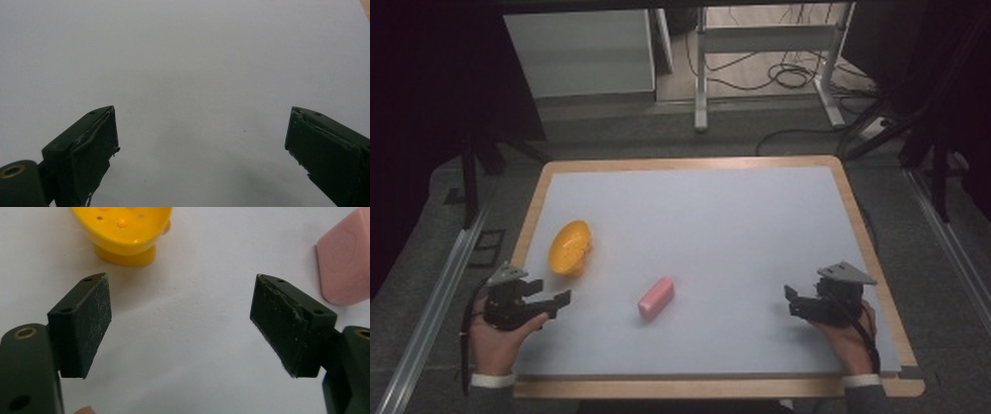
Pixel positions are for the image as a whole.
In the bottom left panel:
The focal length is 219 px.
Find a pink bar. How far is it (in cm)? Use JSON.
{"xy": [351, 258], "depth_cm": 17.5}
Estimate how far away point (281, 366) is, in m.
0.159
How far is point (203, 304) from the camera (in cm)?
17.1
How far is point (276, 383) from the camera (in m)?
0.152
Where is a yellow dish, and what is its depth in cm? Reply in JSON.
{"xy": [120, 207], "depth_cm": 17.3}
